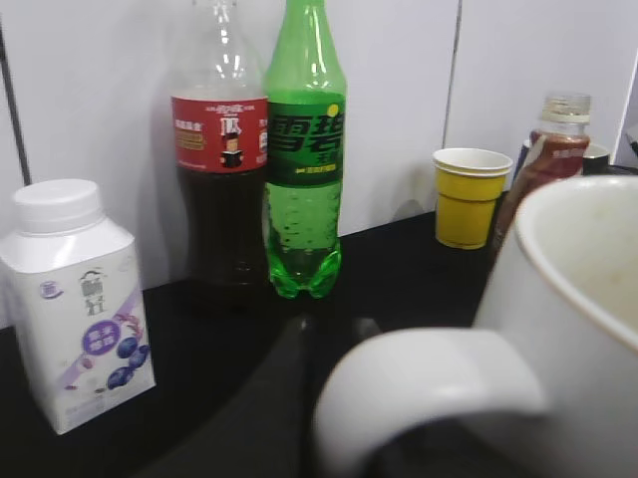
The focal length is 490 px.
How far away does the spot at pixel (x=90, y=284) sit from the point where this was shot?
23.9cm
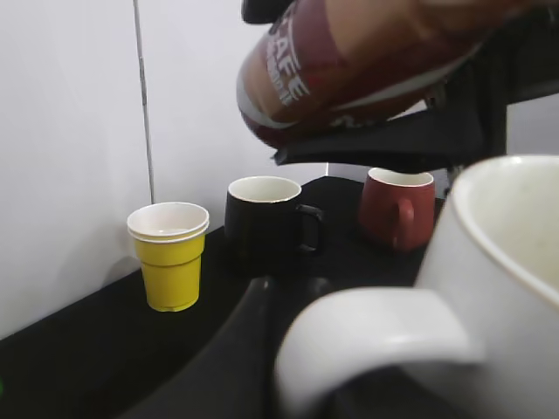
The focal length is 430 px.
How far away does the spot at pixel (x=196, y=207) sit from the point where this was shot?
41.9cm
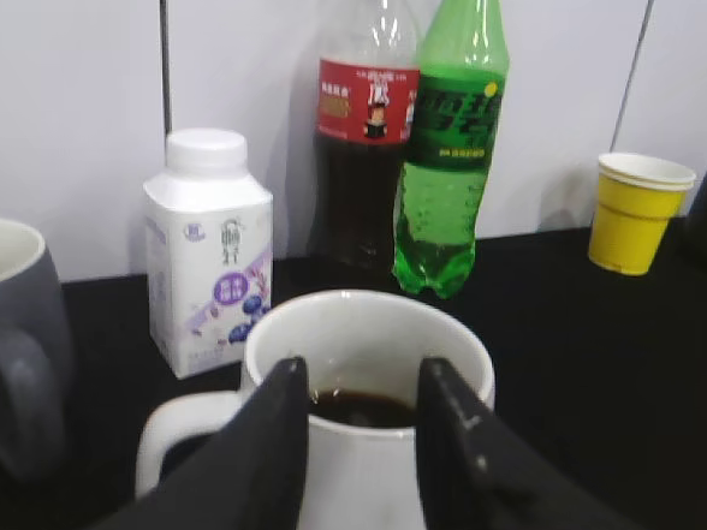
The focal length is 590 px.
How far away does the spot at pixel (x=607, y=202) sit from the point where this was shot?
47.3cm
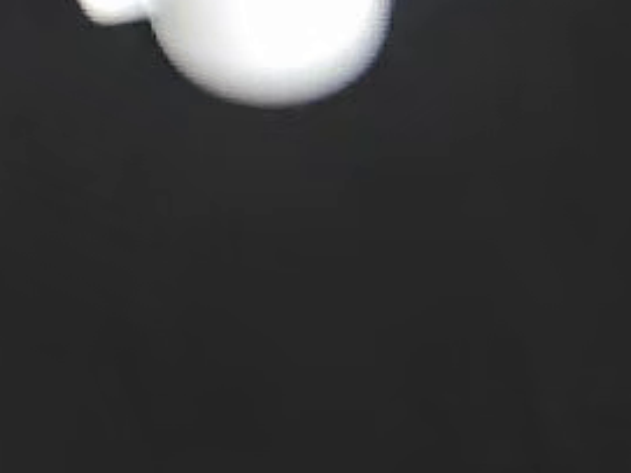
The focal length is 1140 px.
How far away does the spot at pixel (x=126, y=234) sit from the point where this was shot?
37.0cm
